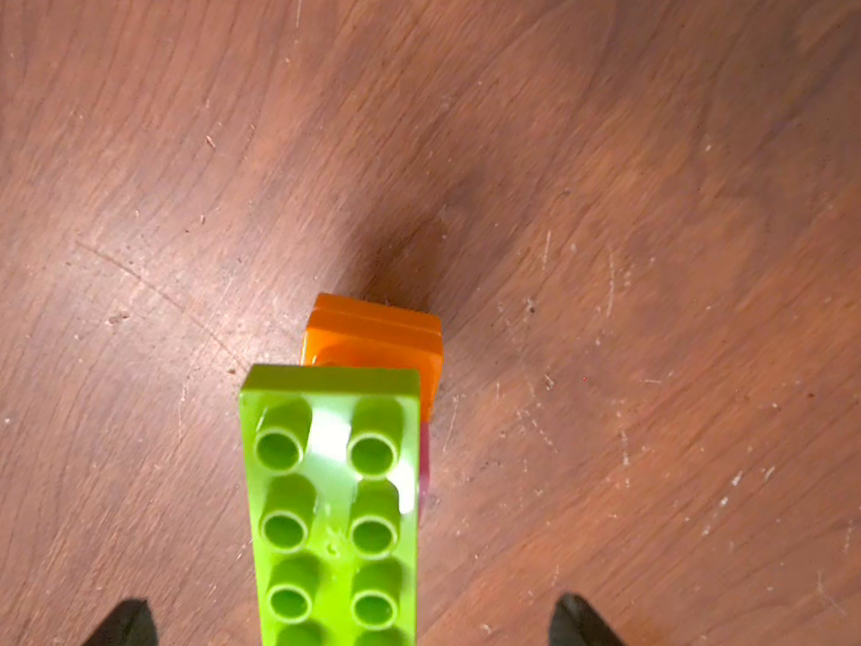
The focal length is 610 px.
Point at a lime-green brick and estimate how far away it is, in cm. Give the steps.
Pixel: (326, 422)
Endpoints: (250, 527), (416, 531)
Size in pixels = √((416 - 250)² + (531 - 527)²) = 166 px
True size ≈ 3.4 cm
Depth = focal length · true size / size in pixels = 610 · 3.4 / 166 = 12.5 cm
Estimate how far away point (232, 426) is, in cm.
19.7
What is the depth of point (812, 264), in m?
0.162
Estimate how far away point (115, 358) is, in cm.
19.4
